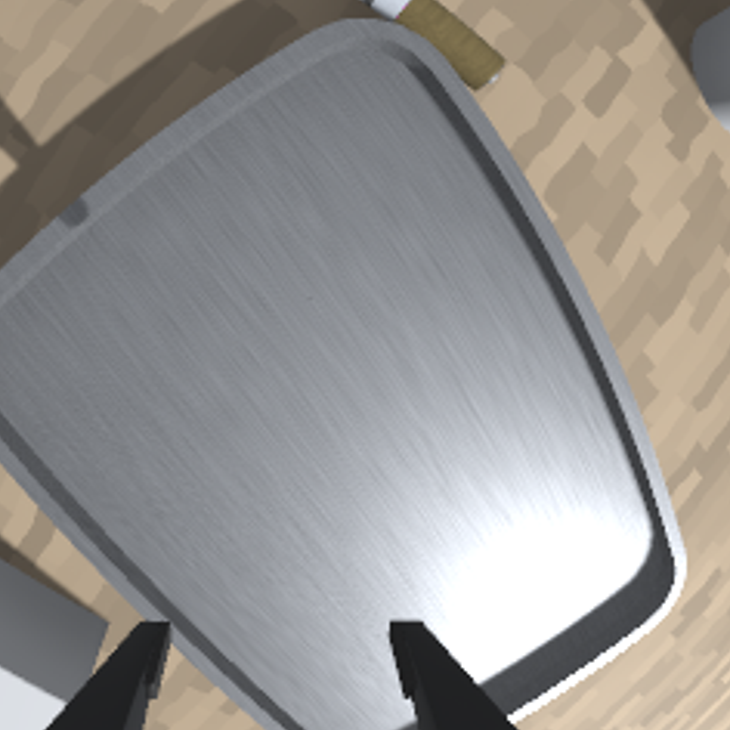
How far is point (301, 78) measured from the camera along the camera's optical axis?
0.149 meters

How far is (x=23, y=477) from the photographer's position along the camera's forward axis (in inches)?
5.65

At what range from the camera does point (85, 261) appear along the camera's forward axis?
0.482 feet

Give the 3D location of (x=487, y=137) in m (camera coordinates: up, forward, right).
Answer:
(0.065, 0.152, 0.036)

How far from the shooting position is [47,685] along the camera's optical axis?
12.6cm

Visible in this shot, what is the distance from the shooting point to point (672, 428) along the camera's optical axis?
198 millimetres

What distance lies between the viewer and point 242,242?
155mm

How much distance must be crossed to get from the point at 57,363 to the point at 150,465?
4.2cm

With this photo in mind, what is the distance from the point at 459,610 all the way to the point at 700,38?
0.762ft

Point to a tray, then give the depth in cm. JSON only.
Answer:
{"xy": [329, 403], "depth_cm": 16.8}

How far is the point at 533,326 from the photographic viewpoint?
0.576 feet

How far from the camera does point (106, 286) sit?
15.0 cm

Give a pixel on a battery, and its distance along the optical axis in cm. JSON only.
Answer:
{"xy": [425, 20], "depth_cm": 14.2}

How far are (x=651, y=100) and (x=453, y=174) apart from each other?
0.282 ft

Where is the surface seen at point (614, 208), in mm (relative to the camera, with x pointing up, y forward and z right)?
(54, 177, 84)
